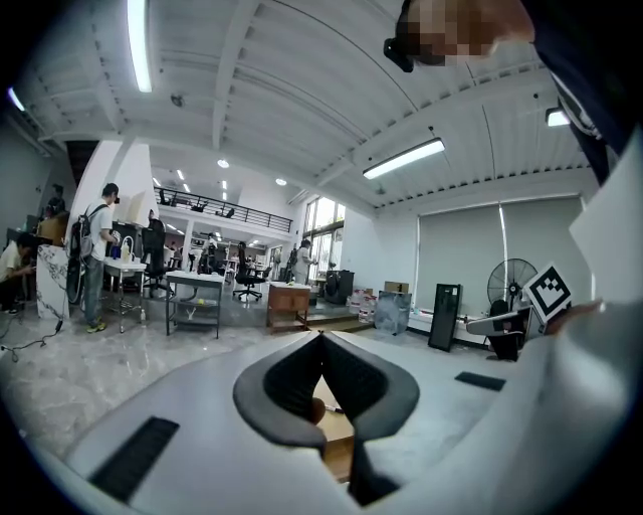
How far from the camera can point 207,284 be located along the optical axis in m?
1.61

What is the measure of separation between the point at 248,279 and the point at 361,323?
2511mm

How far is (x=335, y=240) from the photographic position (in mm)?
5715

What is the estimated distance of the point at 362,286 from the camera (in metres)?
4.14

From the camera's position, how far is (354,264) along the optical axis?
453.7cm

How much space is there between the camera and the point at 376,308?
10.027ft

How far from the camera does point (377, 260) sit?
3872mm

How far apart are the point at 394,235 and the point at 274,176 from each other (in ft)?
9.88

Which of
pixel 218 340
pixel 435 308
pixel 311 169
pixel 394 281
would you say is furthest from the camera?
pixel 394 281

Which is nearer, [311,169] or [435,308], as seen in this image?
[435,308]

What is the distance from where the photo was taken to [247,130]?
172.9 centimetres

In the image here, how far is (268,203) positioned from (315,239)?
2.51 m

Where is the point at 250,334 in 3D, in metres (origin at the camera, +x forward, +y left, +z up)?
(2.005, 1.042, -1.155)

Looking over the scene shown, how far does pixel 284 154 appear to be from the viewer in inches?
90.26

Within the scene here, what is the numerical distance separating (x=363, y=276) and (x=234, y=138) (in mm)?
4228

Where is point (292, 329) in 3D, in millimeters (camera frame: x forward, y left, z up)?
(2407, 470, -1227)

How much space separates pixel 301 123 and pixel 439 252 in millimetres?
3446

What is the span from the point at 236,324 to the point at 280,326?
73.2cm

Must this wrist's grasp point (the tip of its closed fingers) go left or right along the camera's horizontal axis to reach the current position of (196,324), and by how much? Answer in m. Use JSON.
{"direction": "left", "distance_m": 1.677}

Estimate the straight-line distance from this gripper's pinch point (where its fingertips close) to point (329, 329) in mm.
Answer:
2607

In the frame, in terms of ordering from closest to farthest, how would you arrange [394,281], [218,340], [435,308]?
[218,340], [435,308], [394,281]

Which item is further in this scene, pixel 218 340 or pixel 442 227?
pixel 442 227

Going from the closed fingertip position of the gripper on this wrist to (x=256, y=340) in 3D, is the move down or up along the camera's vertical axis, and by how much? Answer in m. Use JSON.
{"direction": "down", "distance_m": 1.105}

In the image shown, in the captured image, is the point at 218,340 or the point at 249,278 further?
the point at 249,278

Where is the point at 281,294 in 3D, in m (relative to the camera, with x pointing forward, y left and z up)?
(2.234, 0.590, -0.566)

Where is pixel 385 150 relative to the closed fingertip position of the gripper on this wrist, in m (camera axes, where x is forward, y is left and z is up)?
(1.811, -0.969, 1.669)

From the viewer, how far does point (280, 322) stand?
2.44 metres
